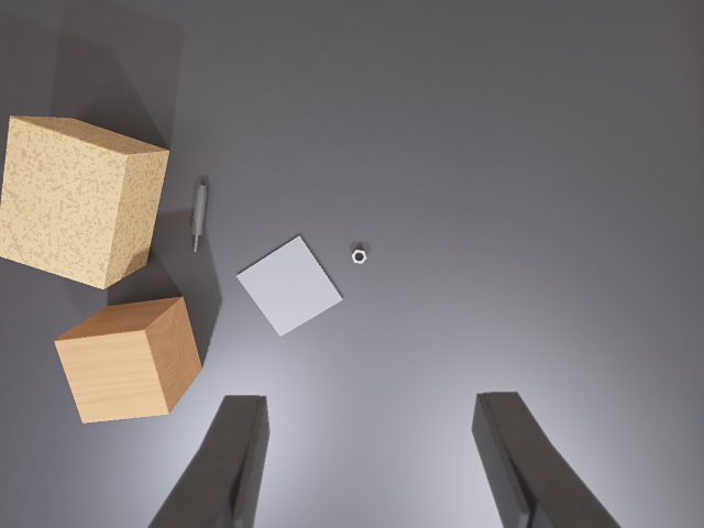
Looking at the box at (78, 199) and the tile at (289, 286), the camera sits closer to the box.
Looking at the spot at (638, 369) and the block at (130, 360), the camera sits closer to the block at (130, 360).
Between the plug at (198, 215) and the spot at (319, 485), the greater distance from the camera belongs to the spot at (319, 485).
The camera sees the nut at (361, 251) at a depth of 338mm.
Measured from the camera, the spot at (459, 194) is 328mm away.
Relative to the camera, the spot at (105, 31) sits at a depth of 312mm.
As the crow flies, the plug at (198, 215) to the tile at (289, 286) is 84mm.
